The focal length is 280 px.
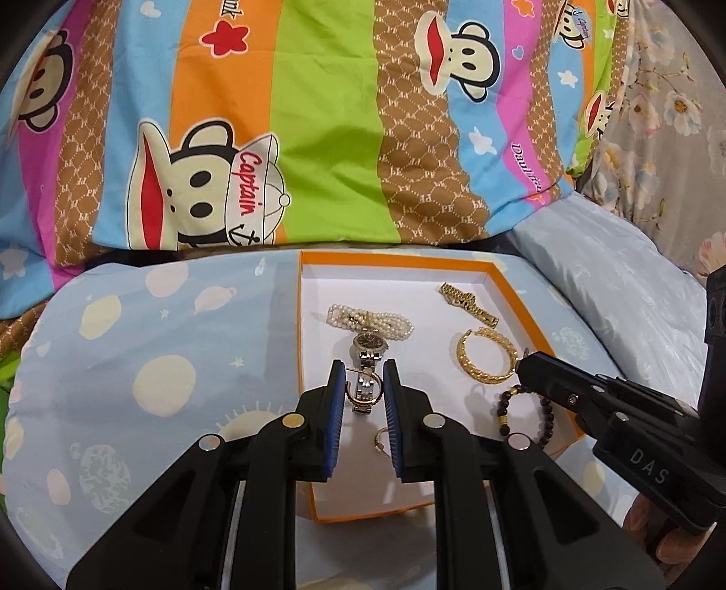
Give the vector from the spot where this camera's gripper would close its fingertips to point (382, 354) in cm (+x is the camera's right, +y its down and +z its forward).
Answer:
(1.4, 0.8, 6.6)

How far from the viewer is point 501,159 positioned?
0.428 m

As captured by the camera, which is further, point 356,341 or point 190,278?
point 190,278

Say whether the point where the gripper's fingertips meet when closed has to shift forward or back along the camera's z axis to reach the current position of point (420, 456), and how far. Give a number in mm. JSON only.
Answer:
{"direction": "back", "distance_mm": 65}

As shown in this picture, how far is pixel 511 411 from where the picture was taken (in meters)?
0.185

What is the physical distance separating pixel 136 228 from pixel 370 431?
336mm

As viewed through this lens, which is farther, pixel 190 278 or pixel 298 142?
pixel 298 142

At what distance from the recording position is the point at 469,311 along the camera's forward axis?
261 millimetres

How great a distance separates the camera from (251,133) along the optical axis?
0.278 meters

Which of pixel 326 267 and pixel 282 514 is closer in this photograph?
pixel 282 514

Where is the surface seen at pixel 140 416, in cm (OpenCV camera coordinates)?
(-14.7, 8.1, 12.8)

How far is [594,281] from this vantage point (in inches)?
11.85

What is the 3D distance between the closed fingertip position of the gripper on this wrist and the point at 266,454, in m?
0.073

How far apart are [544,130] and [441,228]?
1.467 ft

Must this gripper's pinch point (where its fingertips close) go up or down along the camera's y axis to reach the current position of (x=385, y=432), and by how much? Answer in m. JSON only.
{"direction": "down", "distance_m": 0.053}

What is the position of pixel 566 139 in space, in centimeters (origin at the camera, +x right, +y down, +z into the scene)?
(53.1, -40.5, 49.6)

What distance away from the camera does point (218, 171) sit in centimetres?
27.3

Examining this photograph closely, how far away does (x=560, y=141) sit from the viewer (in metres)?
0.495

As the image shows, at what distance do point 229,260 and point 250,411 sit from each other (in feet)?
0.501

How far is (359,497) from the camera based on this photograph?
130 millimetres

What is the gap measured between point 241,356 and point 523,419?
22.1 cm

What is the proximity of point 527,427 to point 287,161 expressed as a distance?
0.373 m

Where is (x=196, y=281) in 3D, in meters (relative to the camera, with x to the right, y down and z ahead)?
(-0.151, -0.012, 0.222)

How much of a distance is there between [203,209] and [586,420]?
362mm

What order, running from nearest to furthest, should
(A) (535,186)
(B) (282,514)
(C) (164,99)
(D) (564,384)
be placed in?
(B) (282,514) < (D) (564,384) < (C) (164,99) < (A) (535,186)

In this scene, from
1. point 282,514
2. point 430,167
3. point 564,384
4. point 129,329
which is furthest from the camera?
point 430,167

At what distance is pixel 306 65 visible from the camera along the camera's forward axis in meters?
0.274
